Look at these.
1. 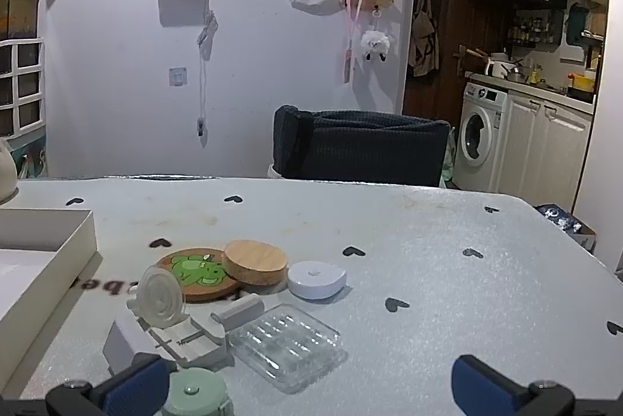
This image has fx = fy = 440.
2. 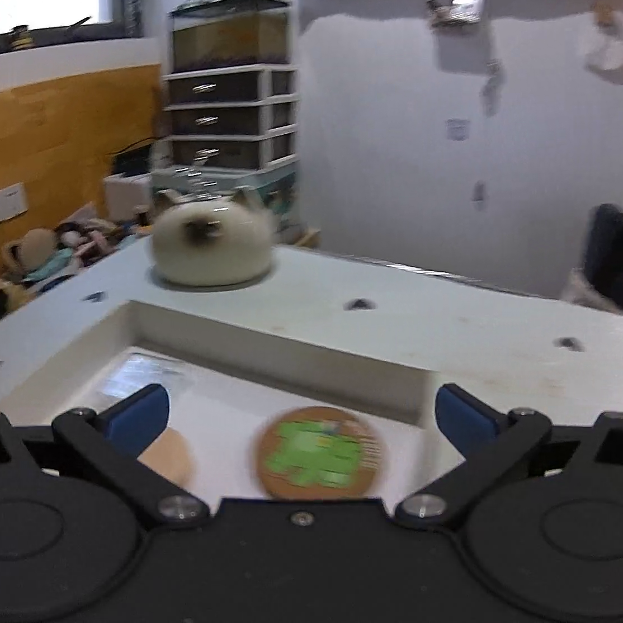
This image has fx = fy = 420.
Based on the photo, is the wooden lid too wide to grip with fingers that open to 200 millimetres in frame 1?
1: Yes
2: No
2
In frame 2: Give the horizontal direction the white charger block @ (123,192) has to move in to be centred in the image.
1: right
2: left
1
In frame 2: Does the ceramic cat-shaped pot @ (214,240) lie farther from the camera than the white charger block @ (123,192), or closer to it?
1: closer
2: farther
1
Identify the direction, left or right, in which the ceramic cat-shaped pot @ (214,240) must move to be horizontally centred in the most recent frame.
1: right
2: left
1
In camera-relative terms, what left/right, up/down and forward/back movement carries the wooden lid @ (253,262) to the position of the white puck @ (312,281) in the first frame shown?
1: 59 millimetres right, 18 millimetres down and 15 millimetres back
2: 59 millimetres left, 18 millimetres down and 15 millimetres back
1
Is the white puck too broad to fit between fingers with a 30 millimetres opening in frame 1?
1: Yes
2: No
1
